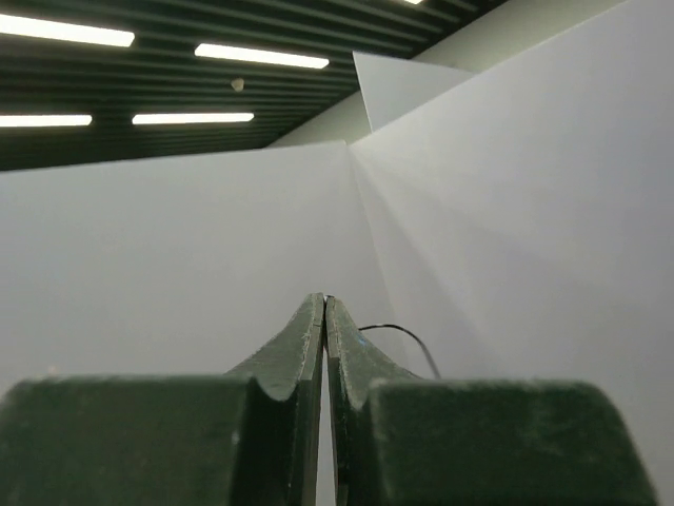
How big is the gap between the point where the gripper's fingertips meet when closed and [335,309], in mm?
23

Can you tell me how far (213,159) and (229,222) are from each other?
0.428 ft

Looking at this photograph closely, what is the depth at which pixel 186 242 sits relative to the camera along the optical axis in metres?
0.757

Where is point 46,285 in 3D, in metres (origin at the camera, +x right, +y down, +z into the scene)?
(-0.423, 0.042, 0.614)

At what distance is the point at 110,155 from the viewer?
156.03 inches

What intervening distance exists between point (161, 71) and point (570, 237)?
10.009 ft

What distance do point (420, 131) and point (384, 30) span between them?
2.898 m

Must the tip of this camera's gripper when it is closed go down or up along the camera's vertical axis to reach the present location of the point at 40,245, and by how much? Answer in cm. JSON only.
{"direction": "up", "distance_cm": 3.6}

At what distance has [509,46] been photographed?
3.384 meters

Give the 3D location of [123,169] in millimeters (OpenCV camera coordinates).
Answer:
(-356, -152, 713)

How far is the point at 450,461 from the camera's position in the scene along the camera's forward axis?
0.099ft

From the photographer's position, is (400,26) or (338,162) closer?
(338,162)

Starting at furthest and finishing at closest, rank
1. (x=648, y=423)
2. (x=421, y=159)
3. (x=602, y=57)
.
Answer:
(x=421, y=159) > (x=648, y=423) > (x=602, y=57)

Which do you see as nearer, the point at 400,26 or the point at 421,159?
the point at 421,159

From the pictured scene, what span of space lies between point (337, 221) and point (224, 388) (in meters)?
0.960

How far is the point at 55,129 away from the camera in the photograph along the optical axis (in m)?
3.220

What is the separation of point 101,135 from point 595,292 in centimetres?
388.9

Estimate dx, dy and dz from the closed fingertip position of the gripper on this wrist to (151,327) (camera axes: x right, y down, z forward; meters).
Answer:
(-0.297, 0.100, 0.542)

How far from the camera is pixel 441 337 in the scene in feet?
3.140

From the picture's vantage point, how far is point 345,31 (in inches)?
125.47

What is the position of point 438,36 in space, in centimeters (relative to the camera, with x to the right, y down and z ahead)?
(96.9, -194.0, 360.9)

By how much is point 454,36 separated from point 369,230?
11.217 ft

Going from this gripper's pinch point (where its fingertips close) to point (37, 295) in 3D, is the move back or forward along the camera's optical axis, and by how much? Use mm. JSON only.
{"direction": "forward", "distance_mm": 454}

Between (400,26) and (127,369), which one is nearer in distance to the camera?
(127,369)

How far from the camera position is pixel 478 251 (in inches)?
32.61

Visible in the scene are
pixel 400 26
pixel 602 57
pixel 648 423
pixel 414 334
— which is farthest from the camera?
pixel 400 26

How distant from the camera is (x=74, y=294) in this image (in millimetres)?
633
